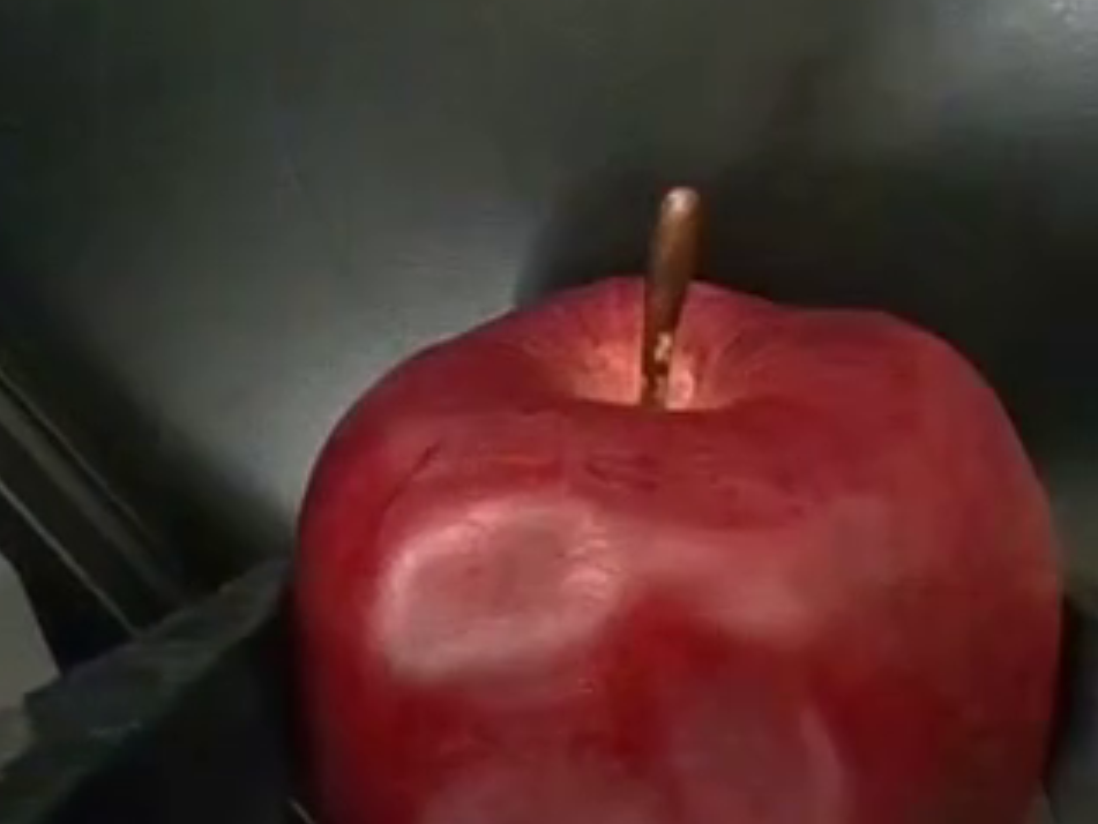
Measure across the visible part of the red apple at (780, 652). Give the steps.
Physical size ≈ 5.9 cm
Endpoints: (303, 652), (1054, 652)
Size in pixels = 1054 - 303 = 751 px
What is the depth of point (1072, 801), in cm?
9.3
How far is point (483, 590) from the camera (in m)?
0.08
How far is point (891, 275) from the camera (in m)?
0.12
